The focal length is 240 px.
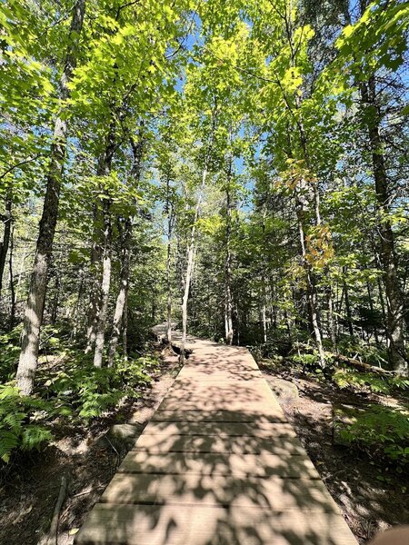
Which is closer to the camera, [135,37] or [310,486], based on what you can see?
[310,486]

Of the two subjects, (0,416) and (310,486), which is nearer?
(310,486)

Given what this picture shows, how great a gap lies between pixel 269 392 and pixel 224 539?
3.30 meters

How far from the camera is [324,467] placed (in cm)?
373

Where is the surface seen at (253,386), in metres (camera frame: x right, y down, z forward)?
(1.11, 2.59, 5.54)

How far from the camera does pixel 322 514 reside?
88.4 inches

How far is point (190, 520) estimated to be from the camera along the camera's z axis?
219 cm

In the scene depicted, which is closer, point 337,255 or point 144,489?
point 144,489

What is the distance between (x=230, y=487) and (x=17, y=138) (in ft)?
19.1

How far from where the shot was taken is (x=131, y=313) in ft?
43.0

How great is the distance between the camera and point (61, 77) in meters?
5.39

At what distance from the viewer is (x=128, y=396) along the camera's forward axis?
614 cm

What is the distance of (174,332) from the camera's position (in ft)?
55.6

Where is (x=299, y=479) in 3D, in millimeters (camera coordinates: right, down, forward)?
(1047, 2279, 2686)

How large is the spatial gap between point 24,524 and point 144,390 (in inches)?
155

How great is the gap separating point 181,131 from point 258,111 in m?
2.77

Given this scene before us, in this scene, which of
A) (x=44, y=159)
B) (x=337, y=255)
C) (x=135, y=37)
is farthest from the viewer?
(x=337, y=255)

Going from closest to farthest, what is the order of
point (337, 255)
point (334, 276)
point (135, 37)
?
point (135, 37) → point (334, 276) → point (337, 255)

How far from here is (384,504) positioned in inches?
121

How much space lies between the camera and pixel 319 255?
5.73m

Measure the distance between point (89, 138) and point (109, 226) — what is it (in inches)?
100

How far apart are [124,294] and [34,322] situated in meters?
2.88

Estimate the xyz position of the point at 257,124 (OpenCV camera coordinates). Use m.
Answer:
(2.66, -7.39, 12.19)
